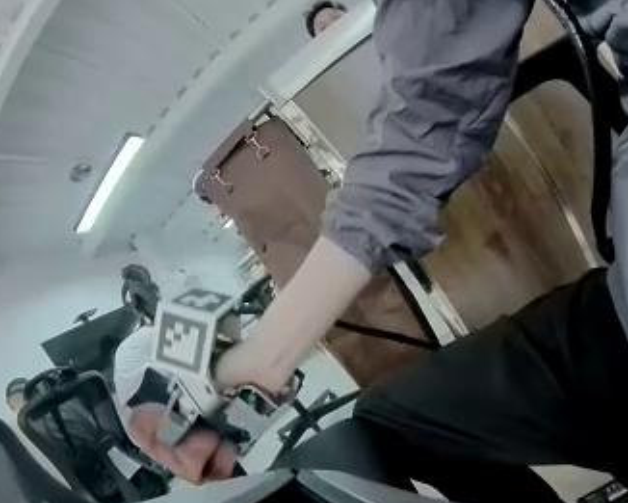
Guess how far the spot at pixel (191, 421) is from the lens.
26.3 cm.

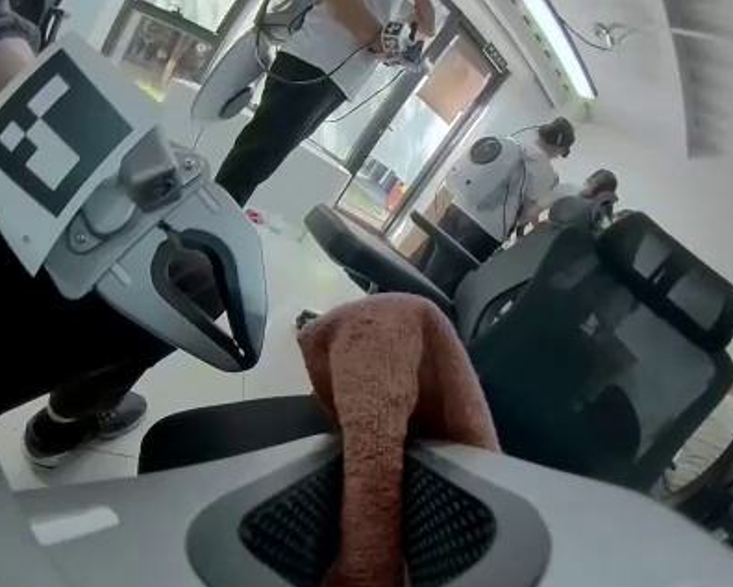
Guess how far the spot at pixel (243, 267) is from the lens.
16.3 cm.

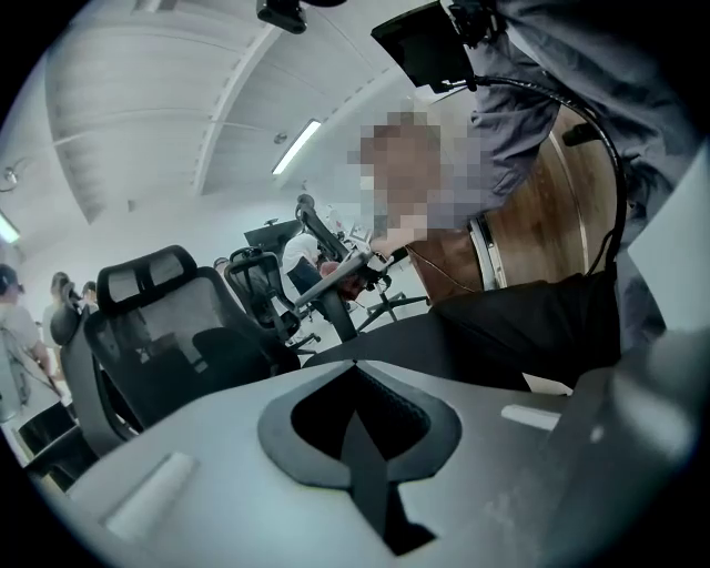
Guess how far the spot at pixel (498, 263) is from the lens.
47.9 cm.

